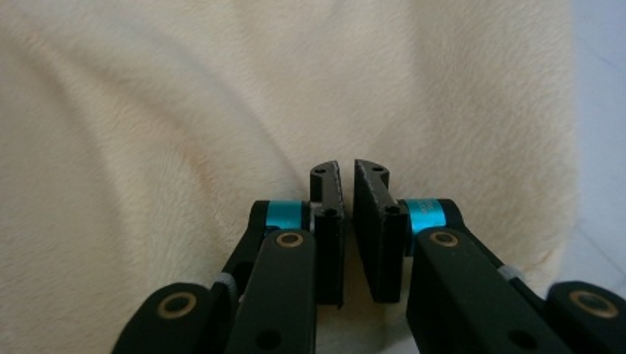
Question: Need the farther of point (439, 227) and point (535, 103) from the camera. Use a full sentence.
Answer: For point (439, 227) versus point (535, 103), the deeper object is point (535, 103).

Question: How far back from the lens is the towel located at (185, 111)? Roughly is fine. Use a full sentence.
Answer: From the viewpoint of this photo, the towel located at (185, 111) is 14cm away.

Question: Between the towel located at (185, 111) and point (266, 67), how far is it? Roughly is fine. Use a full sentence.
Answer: The distance separating point (266, 67) and the towel located at (185, 111) is roughly 4cm.

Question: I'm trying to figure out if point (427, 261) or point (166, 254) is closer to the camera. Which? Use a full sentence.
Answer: Depth-wise, of point (427, 261) and point (166, 254), the nearer is point (427, 261).

